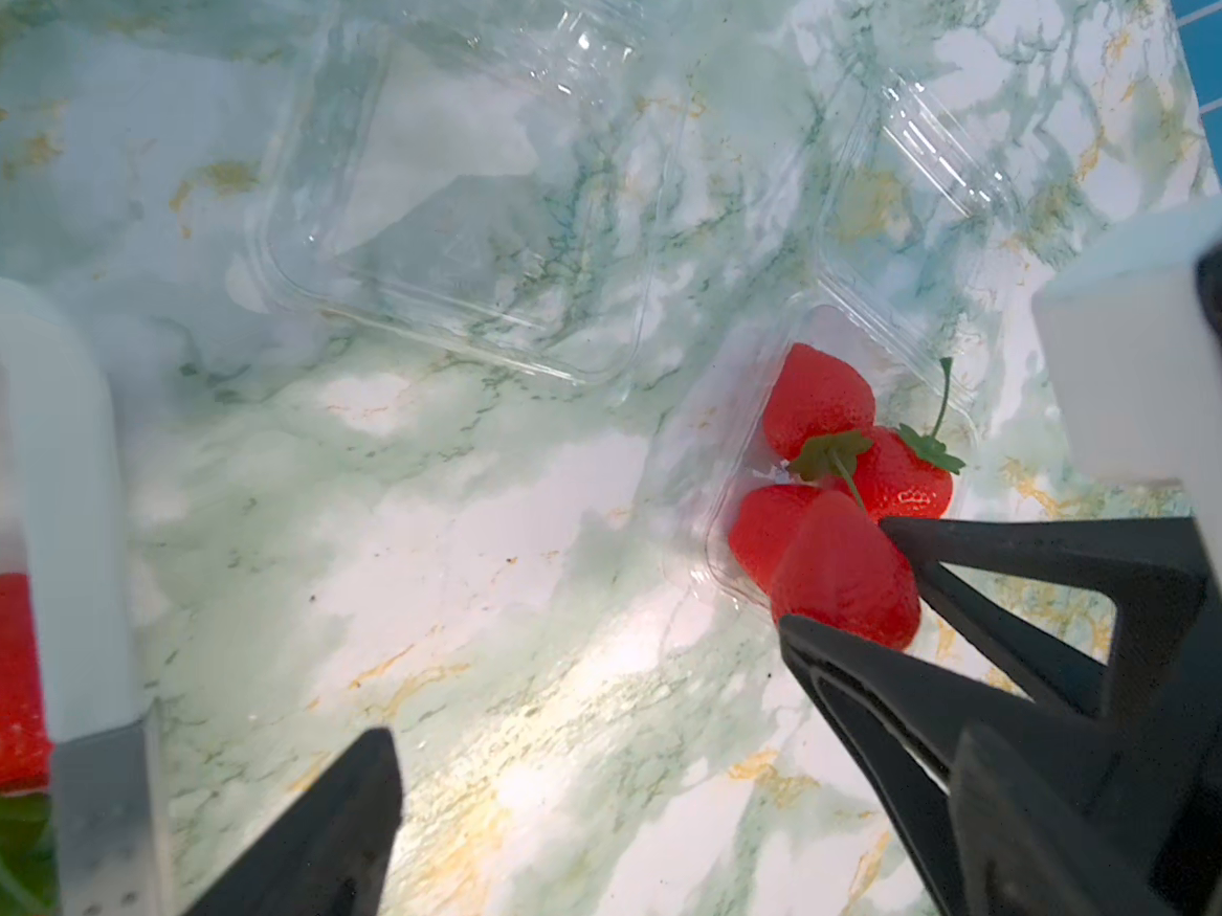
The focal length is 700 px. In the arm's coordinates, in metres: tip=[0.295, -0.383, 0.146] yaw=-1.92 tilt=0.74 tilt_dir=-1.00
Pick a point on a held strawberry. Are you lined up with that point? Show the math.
Held strawberry: at (847, 578)
Going straight down, the gripper lands at: (449, 591)
Gap right in the picture ≈ 0.085 m
Gap up in the picture ≈ 0.007 m
Picture right, in the arm's axes = (cos(yaw), sin(yaw)) = (cos(-1.92), sin(-1.92)) = (-0.342, -0.940)
Picture up, in the arm's axes = (-sin(yaw), cos(yaw)) = (0.940, -0.342)
Move = gap right × picture right + gap up × picture up = 0.085 × (-0.342, -0.940) + 0.007 × (0.940, -0.342) = (-0.022, -0.082) m
Target = tip + move = (0.295, -0.383) + (-0.022, -0.082) = (0.273, -0.465) m
Length of the move = √((-0.022)² + (-0.082)²) = 0.085 m
Lined up (within 0.02 m)? 0.085 ≥ 0.02, so no
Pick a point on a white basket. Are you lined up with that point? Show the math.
White basket: at (58, 452)
Going straight down, the gripper lands at: (449, 591)
Gap right in the picture ≈ -0.075 m
Gap up in the picture ≈ 0.039 m
Picture right, in the arm's axes = (cos(yaw), sin(yaw)) = (cos(-1.92), sin(-1.92)) = (-0.342, -0.940)
Picture up, in the arm's axes = (-sin(yaw), cos(yaw)) = (0.940, -0.342)
Move = gap right × picture right + gap up × picture up = -0.075 × (-0.342, -0.940) + 0.039 × (0.940, -0.342) = (0.062, 0.057) m
Target = tip + move = (0.295, -0.383) + (0.062, 0.057) = (0.357, -0.326) m
Length of the move = √(0.062² + 0.057²) = 0.084 m
Lined up (within 0.02 m)? 0.084 ≥ 0.02, so no
